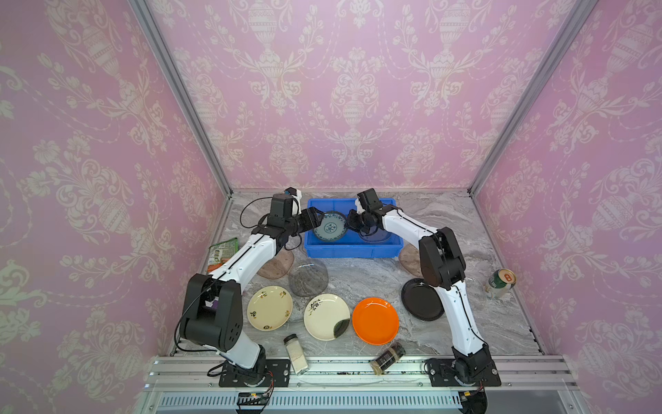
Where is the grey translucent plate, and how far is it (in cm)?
(308, 277), 95.6 cm
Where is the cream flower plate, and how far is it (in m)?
(271, 305), 0.869 m
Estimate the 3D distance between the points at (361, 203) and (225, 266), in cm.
50.9
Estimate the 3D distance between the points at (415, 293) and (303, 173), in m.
0.703
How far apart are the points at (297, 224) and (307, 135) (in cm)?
44.7
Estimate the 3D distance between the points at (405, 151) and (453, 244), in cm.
58.2
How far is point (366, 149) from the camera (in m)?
1.092
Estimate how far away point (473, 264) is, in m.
0.985
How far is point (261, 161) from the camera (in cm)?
114.9
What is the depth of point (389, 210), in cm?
79.9
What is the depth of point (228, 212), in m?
1.186
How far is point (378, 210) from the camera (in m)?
0.808
